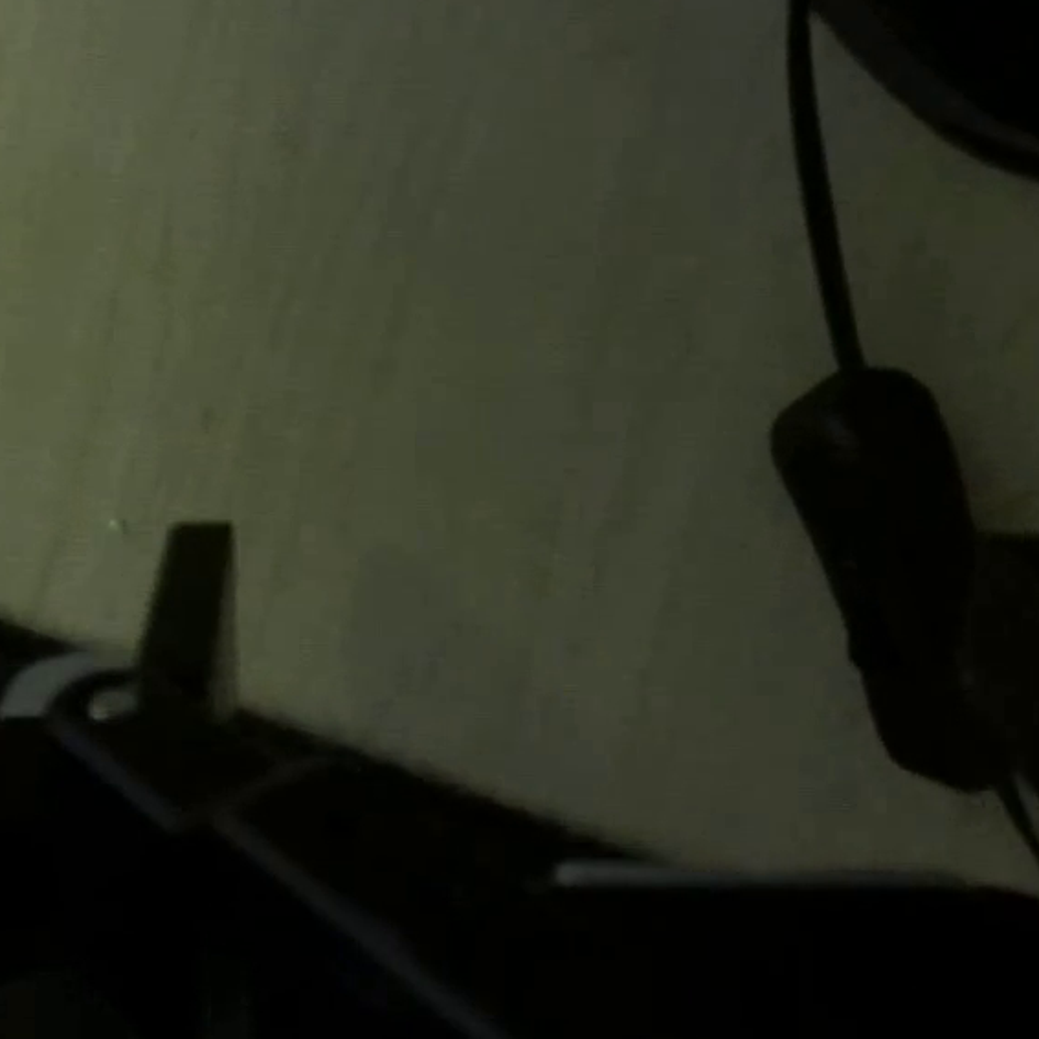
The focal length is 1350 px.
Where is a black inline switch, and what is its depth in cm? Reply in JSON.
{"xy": [867, 465], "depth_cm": 18.1}
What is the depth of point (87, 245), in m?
0.192
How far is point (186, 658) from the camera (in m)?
0.125
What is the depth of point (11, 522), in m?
0.201
